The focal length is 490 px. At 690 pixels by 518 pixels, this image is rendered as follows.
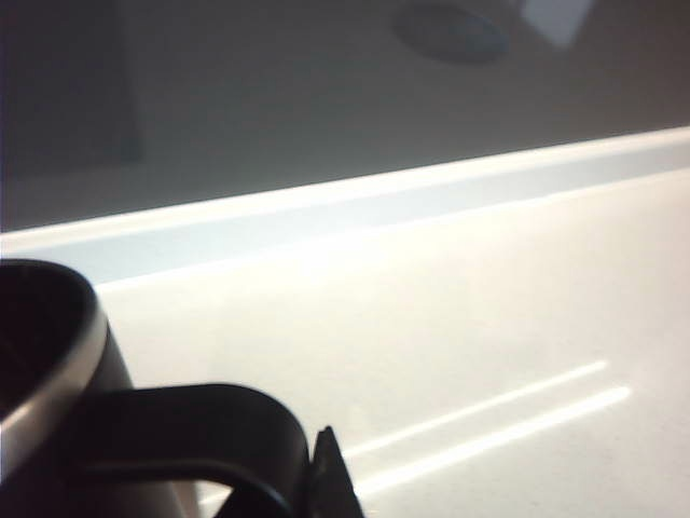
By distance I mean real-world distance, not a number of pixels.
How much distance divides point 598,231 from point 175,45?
1.305 ft

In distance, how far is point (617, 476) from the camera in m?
0.318

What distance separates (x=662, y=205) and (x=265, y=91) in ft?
1.384

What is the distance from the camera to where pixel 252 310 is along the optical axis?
369mm

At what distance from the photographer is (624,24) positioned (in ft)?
1.282

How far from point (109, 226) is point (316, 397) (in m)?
0.184

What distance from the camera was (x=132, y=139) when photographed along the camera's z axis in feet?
1.021

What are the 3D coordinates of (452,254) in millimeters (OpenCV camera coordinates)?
(90, -3, 434)

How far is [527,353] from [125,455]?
1.157 feet

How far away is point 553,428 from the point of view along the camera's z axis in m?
0.335

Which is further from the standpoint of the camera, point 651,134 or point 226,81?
point 651,134

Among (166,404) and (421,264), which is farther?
(421,264)

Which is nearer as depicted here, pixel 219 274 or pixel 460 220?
pixel 219 274

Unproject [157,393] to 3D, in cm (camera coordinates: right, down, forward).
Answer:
(-3.0, 2.1, 7.6)

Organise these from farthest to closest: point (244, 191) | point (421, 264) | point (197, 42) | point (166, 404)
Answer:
point (421, 264) → point (244, 191) → point (197, 42) → point (166, 404)

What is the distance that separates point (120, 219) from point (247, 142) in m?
0.103

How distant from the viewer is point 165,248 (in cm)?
36.1

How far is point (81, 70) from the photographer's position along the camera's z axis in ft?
0.886

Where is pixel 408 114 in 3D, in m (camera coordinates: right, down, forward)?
(0.044, -0.110, 0.380)

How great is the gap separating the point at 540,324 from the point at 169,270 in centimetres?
29.4

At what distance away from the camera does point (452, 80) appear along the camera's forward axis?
0.370 metres

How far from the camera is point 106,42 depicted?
0.264 meters

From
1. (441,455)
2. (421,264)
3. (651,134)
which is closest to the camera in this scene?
(441,455)
